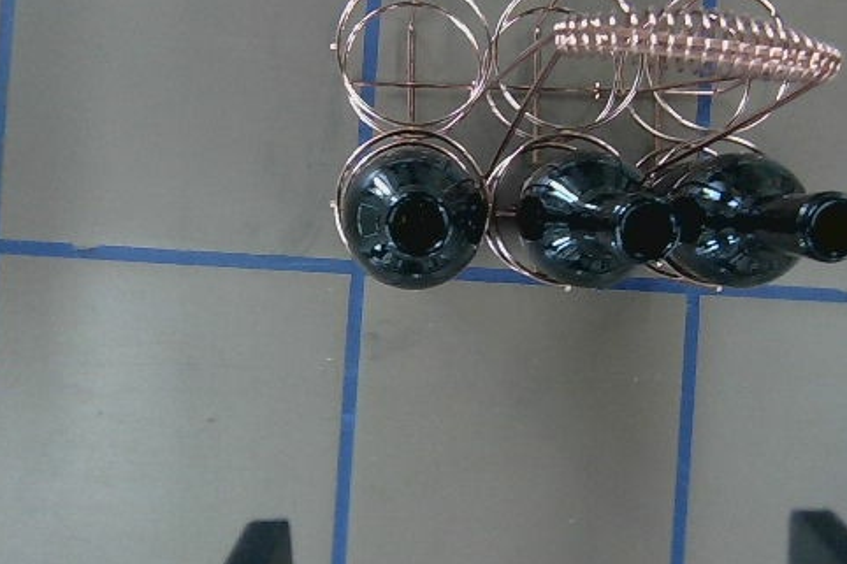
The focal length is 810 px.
Are my fingertips within 7 cm of the basket near <698, 43>?
Answer:
No.
To get my fingers lined up with the bottles near <586, 224>, which way and how far do I move sideways? Use a full sentence.
Answer:
To be in line with the bottles near <586, 224>, the fingertips should slide 3.9 cm to the right.
State the up/down offset of the bottles near <586, 224> from the gripper's pointing line in the gripper's own frame. Use a full sentence.
Answer:
The vertical component of the bottles near <586, 224>'s offset from the gripper axis, in the wrist image, is 4.2 cm up.
Please estimate how far the bottles near <586, 224> lies ahead of the gripper tips along its pointing axis. Use a full sentence.
Answer:
Counting only the direction the gripper points, the bottles near <586, 224> are ahead of the jaw tips by 22.2 cm.
